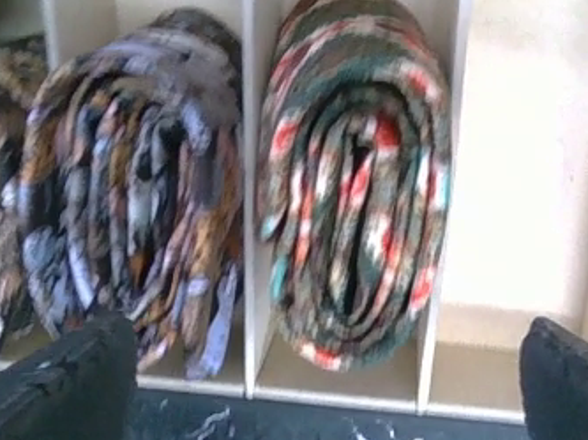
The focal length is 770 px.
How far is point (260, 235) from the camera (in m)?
0.22
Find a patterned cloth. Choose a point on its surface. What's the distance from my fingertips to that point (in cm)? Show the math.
Where the fingertips would meet: pixel (325, 331), depth ~ 14.9 cm
Patterned cloth: pixel (354, 136), depth ~ 20.4 cm
Ahead = object depth - fingertip depth = 20.4 - 14.9 = 5.5 cm
Right of the fingertips ~ 0.7 cm
Down from the fingertips ~ -4.5 cm
Total distance = sqrt(ahead**2 + right**2 + down**2) = sqrt(5.5**2 + 0.7**2 + (-4.5)**2) = 7.1 cm
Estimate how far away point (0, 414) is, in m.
0.09
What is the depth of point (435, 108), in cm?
18.8
